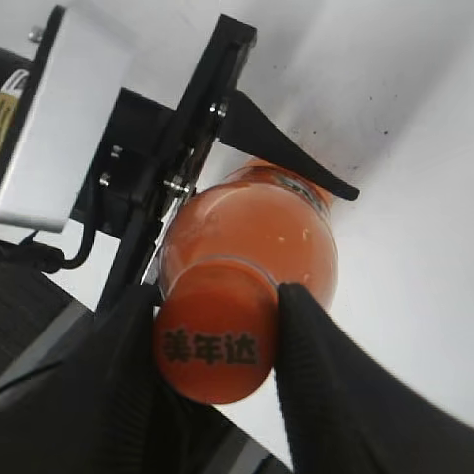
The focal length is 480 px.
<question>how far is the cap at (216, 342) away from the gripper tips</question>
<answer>I'd put it at 18 millimetres.</answer>
